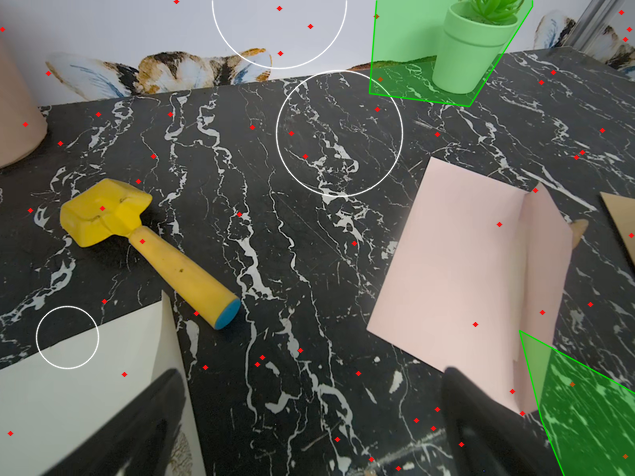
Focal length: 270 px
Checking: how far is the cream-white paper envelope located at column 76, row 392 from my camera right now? The distance from the camera to the cream-white paper envelope located at column 76, row 392 is 17.1 cm.
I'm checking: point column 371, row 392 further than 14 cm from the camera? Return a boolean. True
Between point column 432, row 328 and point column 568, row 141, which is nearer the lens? In the comparison between point column 568, row 141 and point column 432, row 328, the closer to the camera is point column 432, row 328.
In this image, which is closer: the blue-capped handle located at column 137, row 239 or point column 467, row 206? The blue-capped handle located at column 137, row 239 and point column 467, row 206 differ in depth, and the closer of them is the blue-capped handle located at column 137, row 239.
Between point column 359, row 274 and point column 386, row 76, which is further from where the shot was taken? Looking at point column 386, row 76 and point column 359, row 274, the one further back is point column 386, row 76.
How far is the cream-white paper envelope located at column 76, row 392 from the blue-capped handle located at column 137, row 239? Straight-line distance, the cream-white paper envelope located at column 76, row 392 to the blue-capped handle located at column 137, row 239: 10.0 cm.
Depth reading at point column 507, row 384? The estimated depth of point column 507, row 384 from the camera is 19.1 cm.
